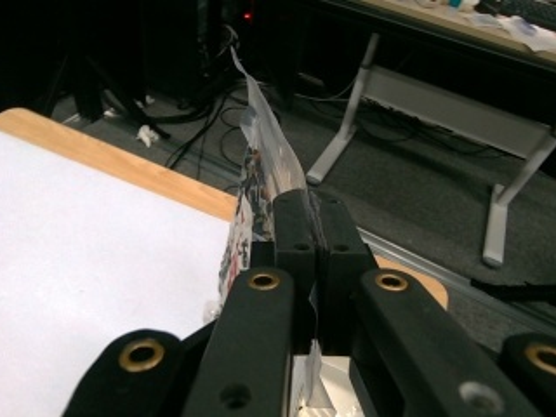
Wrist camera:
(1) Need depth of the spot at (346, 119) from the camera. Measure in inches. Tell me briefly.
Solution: The spot at (346, 119) is at a depth of 65.3in.
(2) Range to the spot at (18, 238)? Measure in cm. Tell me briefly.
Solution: Along the camera's viewing axis, the spot at (18, 238) is 46.6cm out.
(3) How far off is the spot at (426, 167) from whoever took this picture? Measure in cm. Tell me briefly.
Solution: The spot at (426, 167) lies at roughly 171.8cm from the camera.
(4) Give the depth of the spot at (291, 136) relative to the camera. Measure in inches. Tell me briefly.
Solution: The spot at (291, 136) is at a depth of 68.4in.
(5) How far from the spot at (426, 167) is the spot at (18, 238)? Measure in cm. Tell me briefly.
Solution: The segment joining the spot at (18, 238) and the spot at (426, 167) has a length of 161.7cm.
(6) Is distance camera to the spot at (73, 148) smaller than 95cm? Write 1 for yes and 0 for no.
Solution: 1
